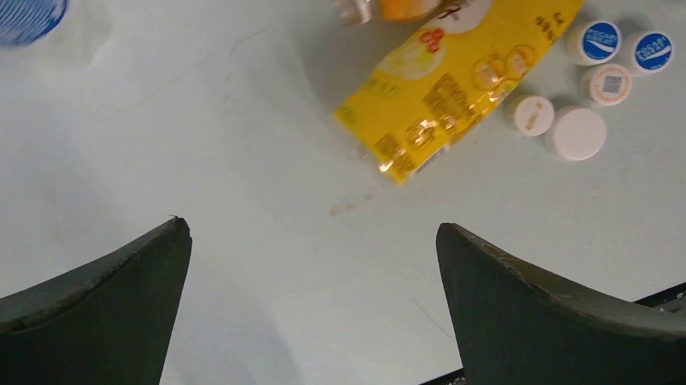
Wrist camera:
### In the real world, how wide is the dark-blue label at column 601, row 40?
2.5cm

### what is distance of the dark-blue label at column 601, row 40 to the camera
29.1cm

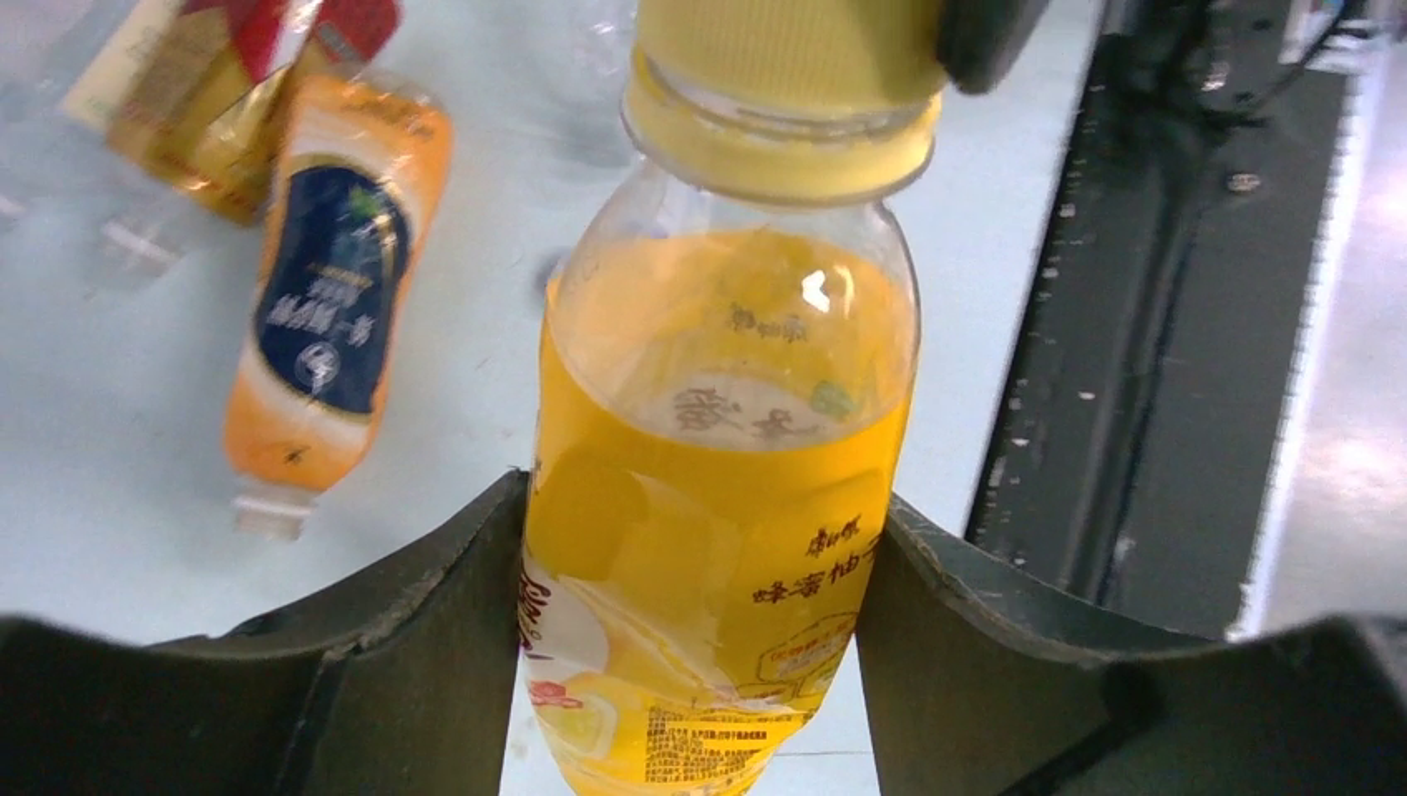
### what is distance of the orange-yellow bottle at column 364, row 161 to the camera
31.0cm

